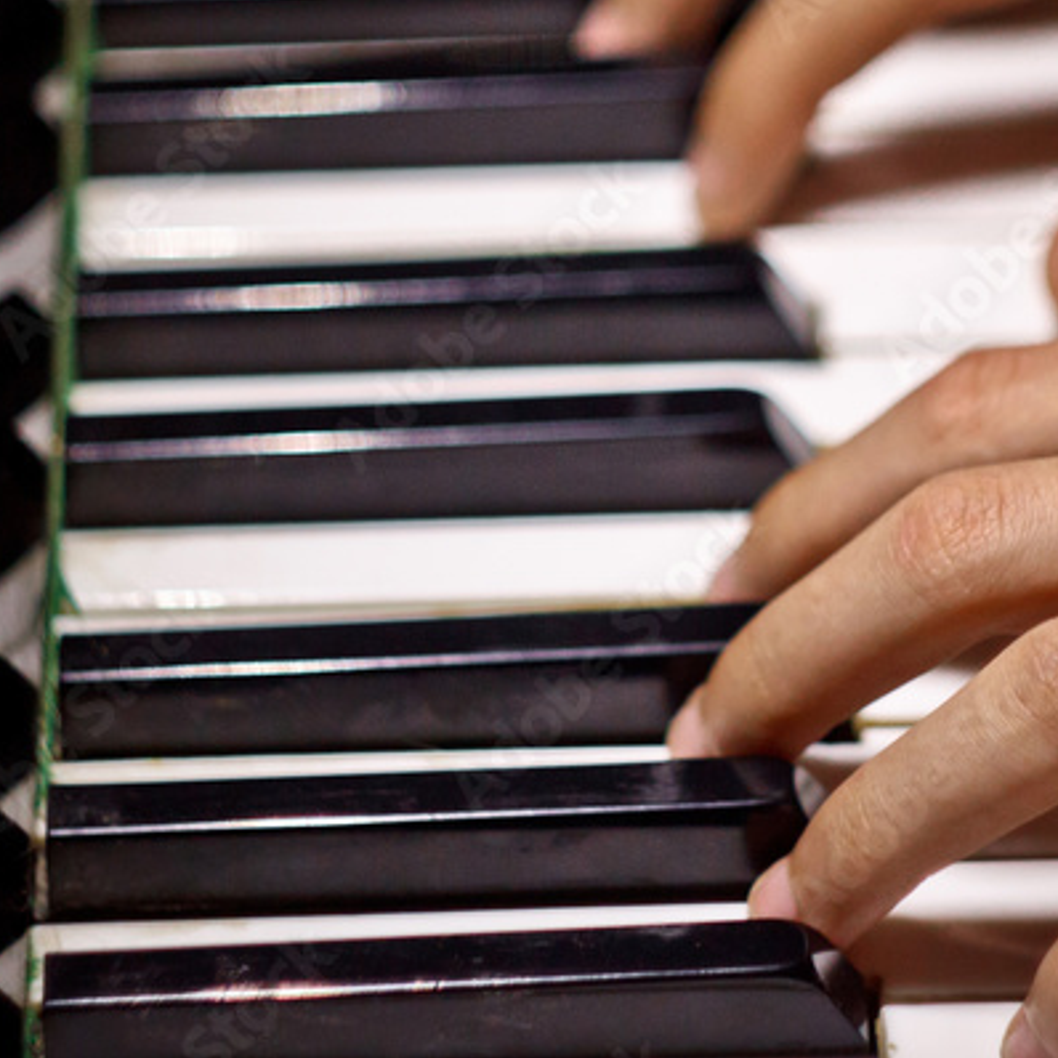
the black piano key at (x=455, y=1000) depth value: 11.4 in
